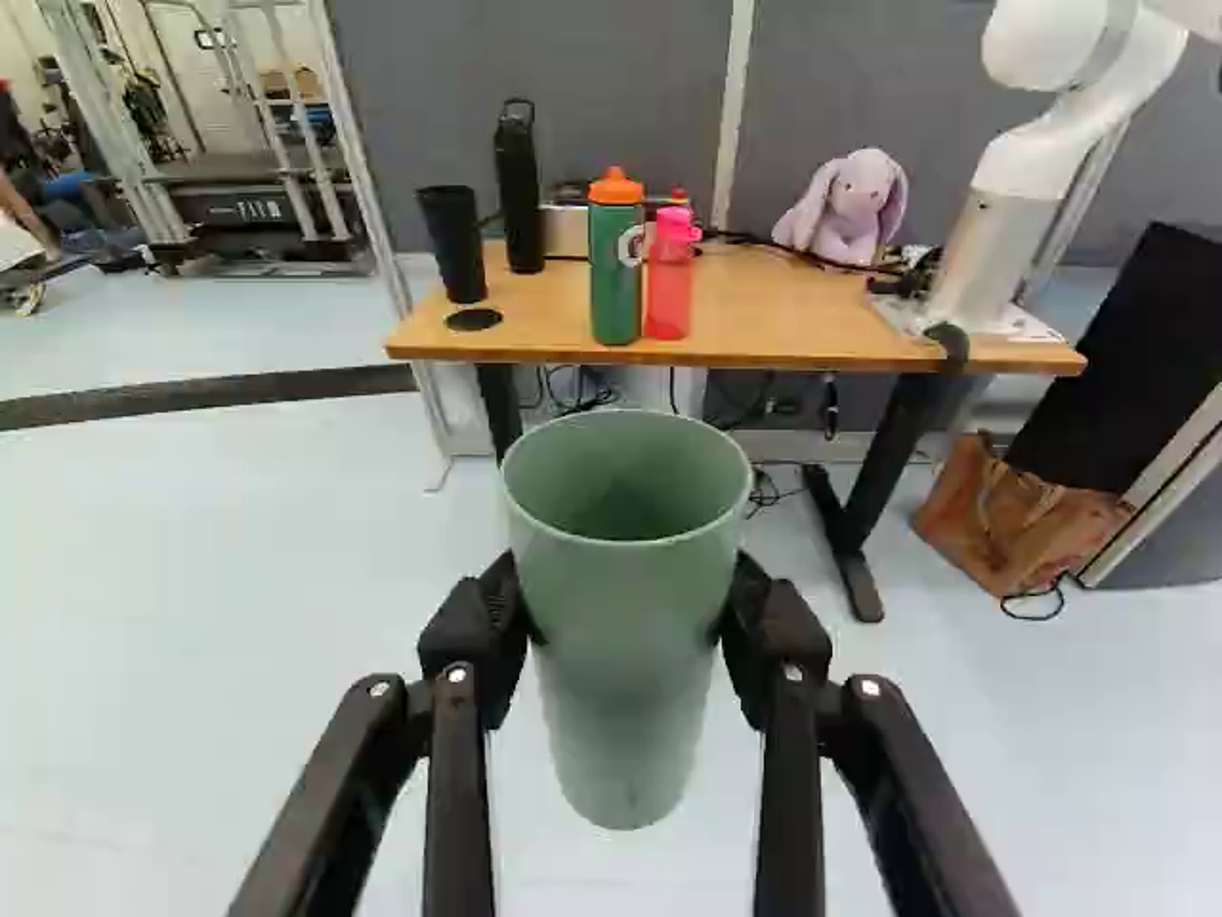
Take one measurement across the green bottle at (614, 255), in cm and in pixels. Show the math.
Actual span ~ 6.6 cm
Opposite edges: (590, 255), (640, 255)
Span in pixels = 640 - 590 = 50 px
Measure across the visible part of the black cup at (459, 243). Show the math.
Actual span ~ 7.5 cm
Opposite edges: (433, 247), (480, 240)
Span in pixels = sqrt((480 - 433)**2 + (247 - 240)**2) = 48 px
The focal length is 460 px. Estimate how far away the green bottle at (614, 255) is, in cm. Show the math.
Distance = focal length * actual span / span in pixels = 460 * 6.6 / 50 = 60.7 cm
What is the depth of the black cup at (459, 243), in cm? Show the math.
Distance = focal length * actual span / span in pixels = 460 * 7.5 / 48 = 71.9 cm
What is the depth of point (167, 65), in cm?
435.9
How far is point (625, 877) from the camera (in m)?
0.766
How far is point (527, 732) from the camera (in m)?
0.943
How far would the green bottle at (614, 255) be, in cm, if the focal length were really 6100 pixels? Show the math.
Distance = focal length * actual span / span in pixels = 6100 * 6.6 / 50 = 805.2 cm
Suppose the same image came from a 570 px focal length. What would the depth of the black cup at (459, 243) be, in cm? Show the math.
Distance = focal length * actual span / span in pixels = 570 * 7.5 / 48 = 89.1 cm
